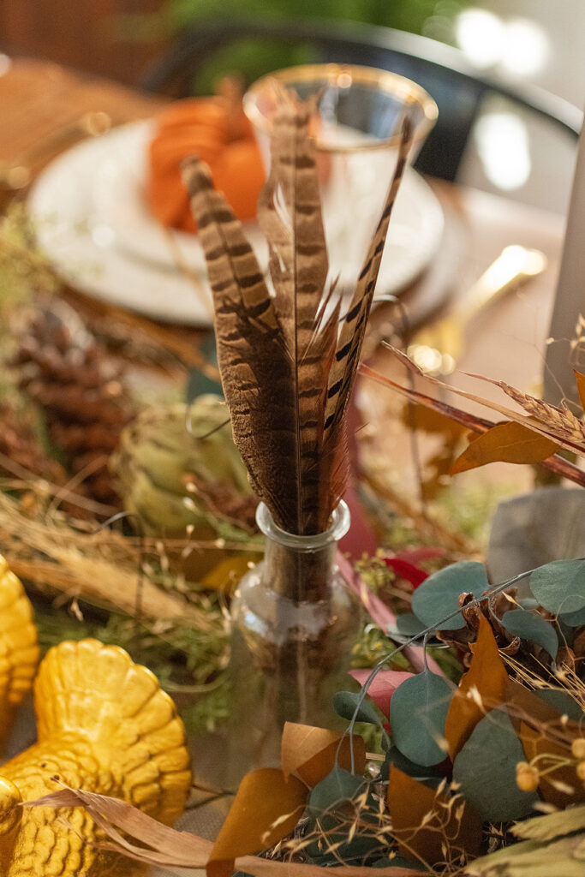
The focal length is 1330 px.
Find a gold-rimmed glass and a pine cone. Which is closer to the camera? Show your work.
Gold-rimmed glass: at (348, 143), depth ≈ 84.3 cm
Pine cone: at (75, 394), depth ≈ 64.3 cm
Depths: 64.3 < 84.3
Answer: pine cone
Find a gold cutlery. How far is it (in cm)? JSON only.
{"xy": [480, 295], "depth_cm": 77.0}
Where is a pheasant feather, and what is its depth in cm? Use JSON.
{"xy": [289, 327], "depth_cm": 42.6}
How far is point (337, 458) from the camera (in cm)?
44.0
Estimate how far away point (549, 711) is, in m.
0.421
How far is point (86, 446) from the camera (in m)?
0.635
